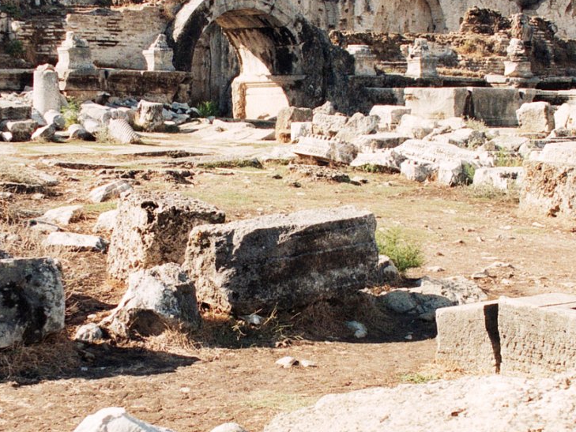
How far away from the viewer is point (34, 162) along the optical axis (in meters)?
10.9

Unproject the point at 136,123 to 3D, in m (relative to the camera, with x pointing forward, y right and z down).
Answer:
(15.66, -2.27, -1.39)

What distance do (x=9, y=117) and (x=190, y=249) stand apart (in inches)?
351

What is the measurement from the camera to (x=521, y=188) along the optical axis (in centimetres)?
987

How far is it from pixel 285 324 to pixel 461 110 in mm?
10722

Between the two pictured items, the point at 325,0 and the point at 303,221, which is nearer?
the point at 303,221

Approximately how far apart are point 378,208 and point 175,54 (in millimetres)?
9179

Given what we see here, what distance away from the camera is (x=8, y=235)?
676 cm

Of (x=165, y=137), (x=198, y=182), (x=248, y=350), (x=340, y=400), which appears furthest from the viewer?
(x=165, y=137)

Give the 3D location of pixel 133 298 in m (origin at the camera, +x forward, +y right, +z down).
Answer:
(5.25, -0.78, 0.42)

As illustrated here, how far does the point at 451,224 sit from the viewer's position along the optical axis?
8.81 meters

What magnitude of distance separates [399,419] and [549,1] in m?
27.4

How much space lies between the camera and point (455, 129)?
14.2 metres

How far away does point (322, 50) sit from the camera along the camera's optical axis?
1839cm

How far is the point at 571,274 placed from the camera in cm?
699

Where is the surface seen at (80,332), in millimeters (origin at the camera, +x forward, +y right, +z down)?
(5096, -1015, 572)

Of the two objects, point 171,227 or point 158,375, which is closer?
point 158,375

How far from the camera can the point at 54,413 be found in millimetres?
4133

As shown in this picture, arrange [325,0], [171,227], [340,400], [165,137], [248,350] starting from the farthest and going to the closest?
1. [325,0]
2. [165,137]
3. [171,227]
4. [248,350]
5. [340,400]

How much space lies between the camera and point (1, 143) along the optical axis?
1309 centimetres

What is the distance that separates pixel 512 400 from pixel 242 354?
2.28m

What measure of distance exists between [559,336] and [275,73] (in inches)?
571

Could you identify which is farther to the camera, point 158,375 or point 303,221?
point 303,221
